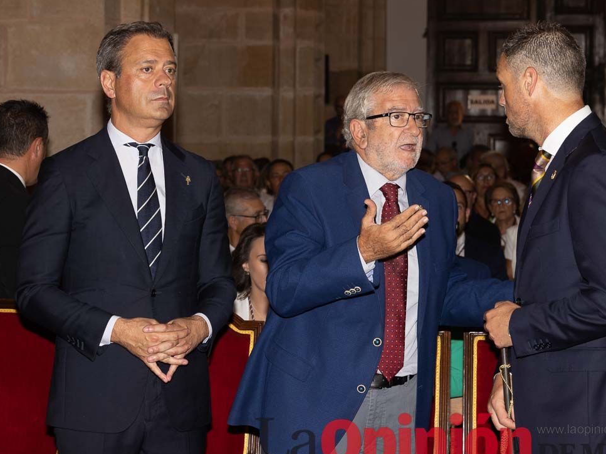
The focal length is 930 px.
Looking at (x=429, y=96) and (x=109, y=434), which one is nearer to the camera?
(x=109, y=434)

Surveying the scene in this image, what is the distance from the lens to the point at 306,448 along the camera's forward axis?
295 cm

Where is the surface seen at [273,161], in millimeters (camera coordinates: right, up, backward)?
(-275, 608, -8640)

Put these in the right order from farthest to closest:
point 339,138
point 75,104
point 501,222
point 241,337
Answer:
point 339,138, point 501,222, point 75,104, point 241,337

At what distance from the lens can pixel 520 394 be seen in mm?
2829

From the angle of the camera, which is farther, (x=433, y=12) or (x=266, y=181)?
(x=433, y=12)

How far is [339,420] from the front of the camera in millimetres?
2928

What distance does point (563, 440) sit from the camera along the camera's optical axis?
271cm

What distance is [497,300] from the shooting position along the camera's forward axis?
127 inches

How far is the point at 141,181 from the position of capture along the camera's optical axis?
3021mm

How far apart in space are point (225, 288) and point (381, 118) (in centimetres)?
78

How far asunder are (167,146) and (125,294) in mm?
553

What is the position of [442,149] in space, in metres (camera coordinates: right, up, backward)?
(1.56, 0.87, -10.35)

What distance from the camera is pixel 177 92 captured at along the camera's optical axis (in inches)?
376

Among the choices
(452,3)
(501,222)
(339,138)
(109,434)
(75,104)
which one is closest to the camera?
(109,434)

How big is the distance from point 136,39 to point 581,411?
1.83 m

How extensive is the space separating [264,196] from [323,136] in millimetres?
2959

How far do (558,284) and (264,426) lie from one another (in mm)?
1048

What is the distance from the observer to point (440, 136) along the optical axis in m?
12.2

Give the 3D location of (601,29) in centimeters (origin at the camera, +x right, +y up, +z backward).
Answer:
(428, 283, -1320)

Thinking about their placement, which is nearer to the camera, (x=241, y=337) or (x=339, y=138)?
(x=241, y=337)

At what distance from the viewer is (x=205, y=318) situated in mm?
3023

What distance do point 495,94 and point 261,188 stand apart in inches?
231
